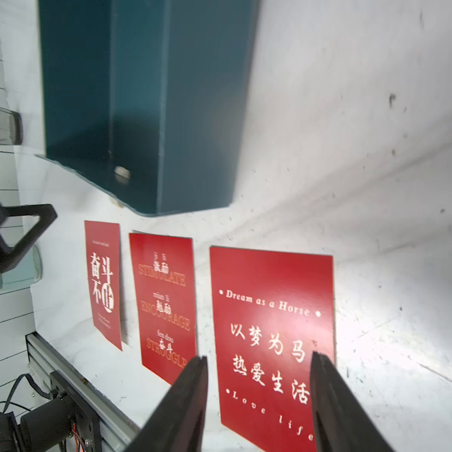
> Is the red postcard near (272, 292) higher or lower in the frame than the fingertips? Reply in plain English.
The red postcard near (272, 292) is higher in the frame.
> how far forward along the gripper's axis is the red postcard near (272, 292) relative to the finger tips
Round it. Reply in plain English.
In the gripper's forward direction, the gap from the tips to the red postcard near (272, 292) measures 7 centimetres.
